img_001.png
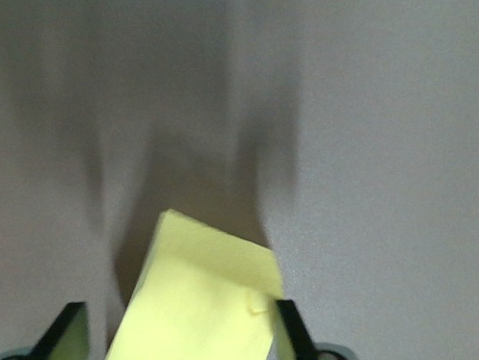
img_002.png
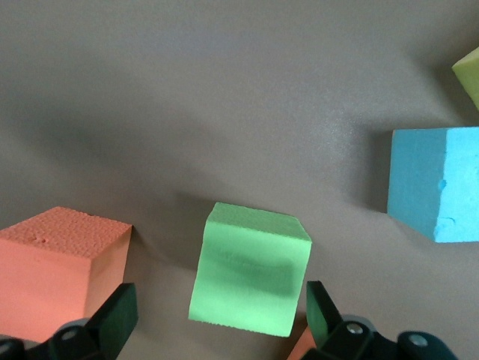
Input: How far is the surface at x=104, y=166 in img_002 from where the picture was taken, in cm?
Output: 21.4
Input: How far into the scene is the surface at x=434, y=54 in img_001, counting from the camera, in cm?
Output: 20.4
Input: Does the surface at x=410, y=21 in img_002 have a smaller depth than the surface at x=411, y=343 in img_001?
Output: Yes
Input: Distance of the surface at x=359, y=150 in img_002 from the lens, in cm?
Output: 20.6
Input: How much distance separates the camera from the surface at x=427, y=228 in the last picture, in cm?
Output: 16.1
